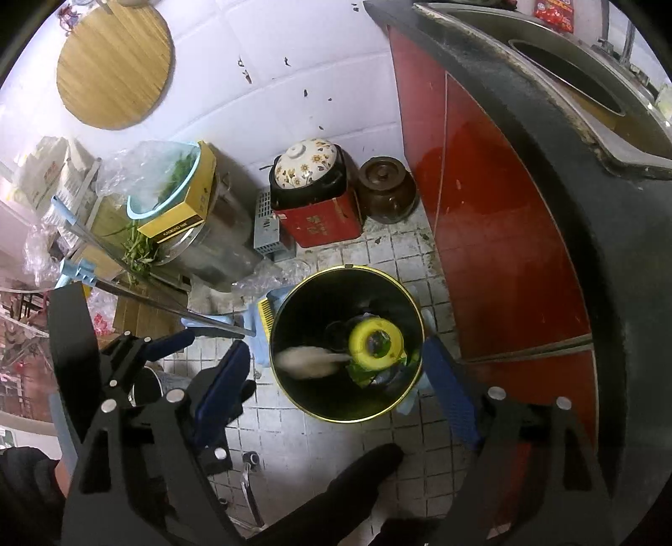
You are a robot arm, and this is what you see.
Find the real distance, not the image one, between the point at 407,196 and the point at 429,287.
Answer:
approximately 12.6 in
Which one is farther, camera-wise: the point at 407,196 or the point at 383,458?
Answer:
the point at 407,196
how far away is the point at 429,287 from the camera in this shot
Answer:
approximately 33.2 in
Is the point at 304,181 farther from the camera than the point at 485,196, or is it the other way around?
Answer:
the point at 304,181
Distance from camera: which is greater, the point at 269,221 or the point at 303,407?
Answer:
the point at 269,221
